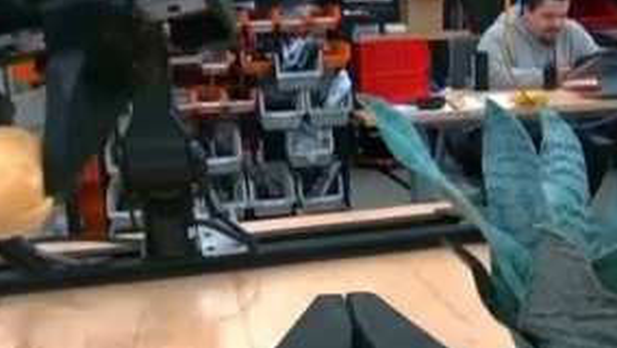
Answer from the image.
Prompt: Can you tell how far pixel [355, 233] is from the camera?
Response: 0.771 m.

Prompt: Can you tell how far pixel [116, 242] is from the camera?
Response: 0.762 m.

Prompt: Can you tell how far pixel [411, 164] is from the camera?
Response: 0.321 m.

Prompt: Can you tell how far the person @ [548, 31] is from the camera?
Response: 2.658 m.

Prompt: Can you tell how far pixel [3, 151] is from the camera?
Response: 0.259 m.

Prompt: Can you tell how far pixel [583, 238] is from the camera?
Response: 0.339 m.

